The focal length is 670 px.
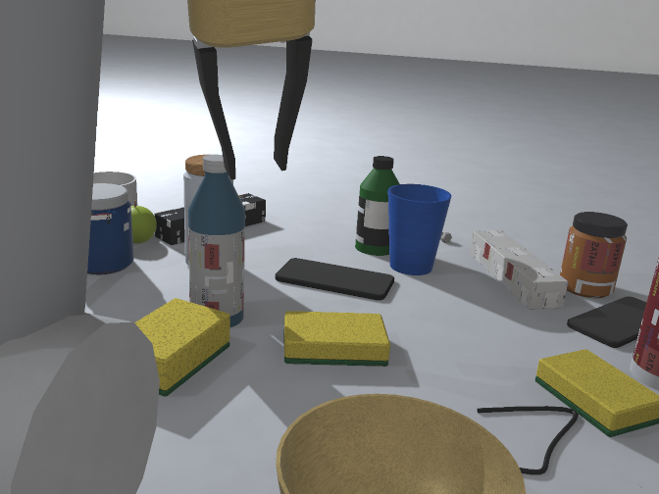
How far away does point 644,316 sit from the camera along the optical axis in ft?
2.335

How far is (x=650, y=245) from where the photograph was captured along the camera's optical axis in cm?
111.7

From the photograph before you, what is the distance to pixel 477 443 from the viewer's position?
1.683ft

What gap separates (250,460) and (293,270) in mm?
386

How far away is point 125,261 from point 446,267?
455 millimetres

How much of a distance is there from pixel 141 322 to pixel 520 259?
0.517 m

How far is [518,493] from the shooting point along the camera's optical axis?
45.4 centimetres

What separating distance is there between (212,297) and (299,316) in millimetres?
101

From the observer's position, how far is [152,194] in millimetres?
1215

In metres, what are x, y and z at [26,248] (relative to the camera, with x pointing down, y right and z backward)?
(0.001, -0.112, -0.240)

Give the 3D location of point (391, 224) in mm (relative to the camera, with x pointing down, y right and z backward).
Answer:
(-31, 86, -930)

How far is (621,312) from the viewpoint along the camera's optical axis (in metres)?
0.854

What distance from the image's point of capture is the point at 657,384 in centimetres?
70.3

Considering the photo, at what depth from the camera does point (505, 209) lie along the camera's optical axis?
1.256 m

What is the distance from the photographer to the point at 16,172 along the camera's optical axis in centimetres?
23.3

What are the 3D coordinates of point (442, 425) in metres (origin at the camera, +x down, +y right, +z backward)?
(0.142, 0.089, -0.533)

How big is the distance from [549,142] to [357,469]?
150.7 cm

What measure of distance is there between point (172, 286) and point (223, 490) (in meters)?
0.384
